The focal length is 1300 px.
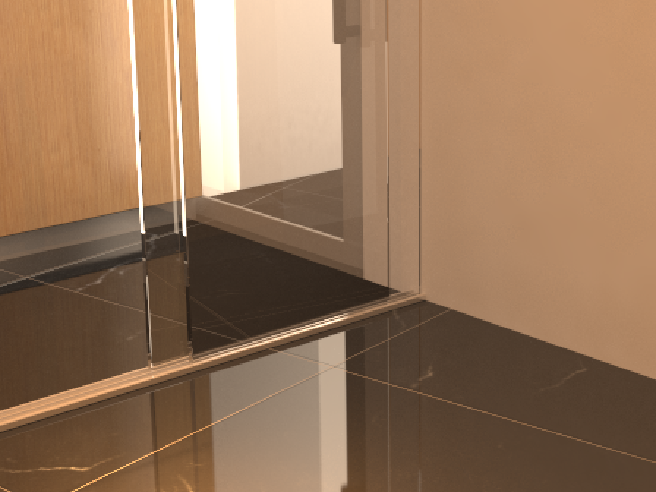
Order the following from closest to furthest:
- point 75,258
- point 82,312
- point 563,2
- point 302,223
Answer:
point 563,2, point 302,223, point 82,312, point 75,258

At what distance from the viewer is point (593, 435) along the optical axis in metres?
3.14

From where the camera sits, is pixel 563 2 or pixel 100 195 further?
pixel 100 195

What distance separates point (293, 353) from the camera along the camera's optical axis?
3.68 meters

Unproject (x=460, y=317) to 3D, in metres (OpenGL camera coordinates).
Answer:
(0.40, -0.21, -3.95)

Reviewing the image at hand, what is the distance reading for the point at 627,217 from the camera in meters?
3.42

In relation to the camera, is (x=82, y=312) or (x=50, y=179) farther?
(x=50, y=179)

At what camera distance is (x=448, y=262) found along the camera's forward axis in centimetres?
398

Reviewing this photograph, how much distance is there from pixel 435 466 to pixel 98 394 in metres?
0.93

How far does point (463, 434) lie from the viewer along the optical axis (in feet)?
10.4

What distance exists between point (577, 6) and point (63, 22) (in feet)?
6.25

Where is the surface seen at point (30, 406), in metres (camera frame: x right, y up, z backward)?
(-0.76, -0.41, -3.32)

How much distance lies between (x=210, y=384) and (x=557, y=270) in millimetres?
1018

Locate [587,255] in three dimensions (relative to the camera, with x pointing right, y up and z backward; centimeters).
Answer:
(71, -3, -355)

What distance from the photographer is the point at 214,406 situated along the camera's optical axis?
3339 millimetres

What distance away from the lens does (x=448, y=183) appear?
3915 mm

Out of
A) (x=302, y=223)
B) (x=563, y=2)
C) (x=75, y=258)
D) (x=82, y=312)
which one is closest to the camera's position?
(x=563, y=2)

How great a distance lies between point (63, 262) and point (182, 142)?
1.31 m

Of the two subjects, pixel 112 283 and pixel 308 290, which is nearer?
pixel 308 290

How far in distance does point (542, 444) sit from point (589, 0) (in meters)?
1.16

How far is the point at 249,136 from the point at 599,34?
0.97 meters

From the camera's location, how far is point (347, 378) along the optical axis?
350 cm

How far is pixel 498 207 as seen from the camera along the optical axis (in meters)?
3.77
